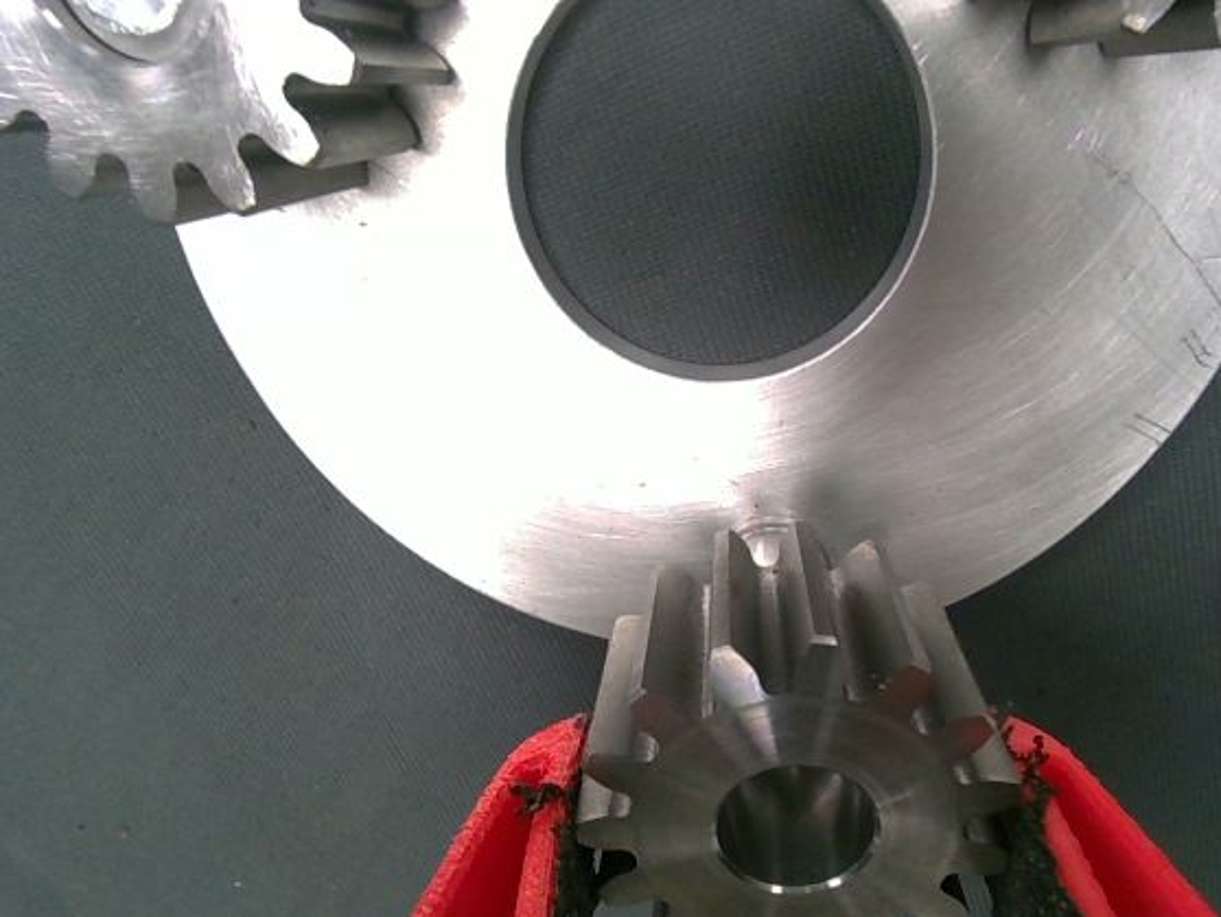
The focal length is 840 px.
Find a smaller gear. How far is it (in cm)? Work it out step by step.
Position in the image: (795, 760)
Edges: (590, 844), (970, 672)
Span in pixels = √((970 - 590)² + (844 - 672)²) = 417 px
Physical span ≈ 4.0 cm
Depth = focal length · physical span / span in pixels = 840 · 4.0 / 417 = 8.1 cm
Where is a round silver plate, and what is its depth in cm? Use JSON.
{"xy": [1073, 289], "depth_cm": 10.2}
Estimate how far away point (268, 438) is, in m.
0.123
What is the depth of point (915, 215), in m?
0.103
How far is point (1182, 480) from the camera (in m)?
0.123
